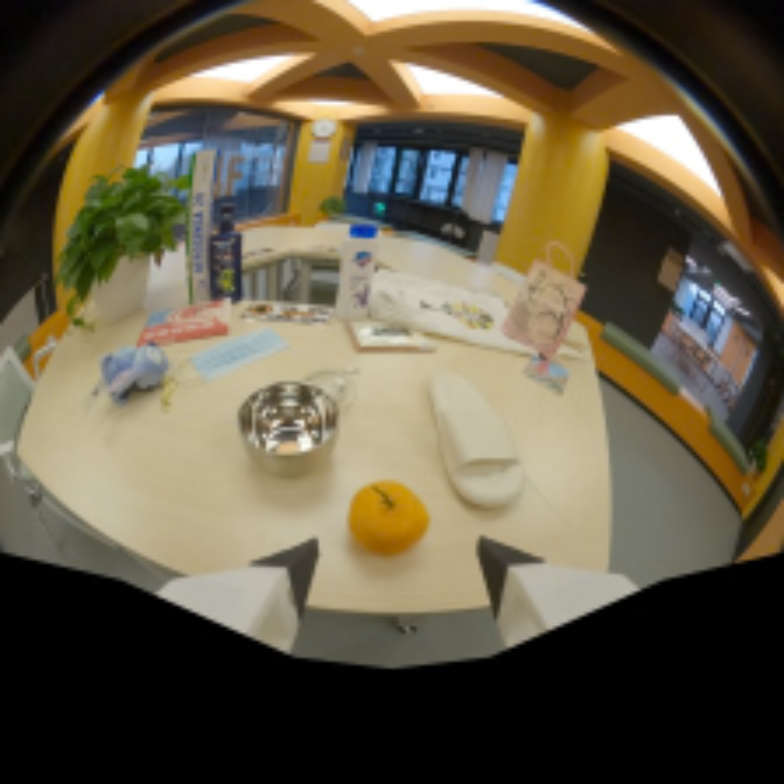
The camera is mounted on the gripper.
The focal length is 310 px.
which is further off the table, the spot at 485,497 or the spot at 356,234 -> The spot at 356,234
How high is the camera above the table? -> Approx. 28.9 cm
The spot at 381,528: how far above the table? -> Approx. 5.0 cm
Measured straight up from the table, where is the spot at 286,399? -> Approx. 4.6 cm
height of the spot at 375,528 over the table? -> Approx. 4.8 cm
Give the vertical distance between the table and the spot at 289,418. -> Approx. 2.3 cm
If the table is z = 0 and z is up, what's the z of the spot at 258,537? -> Approx. 0.0 cm
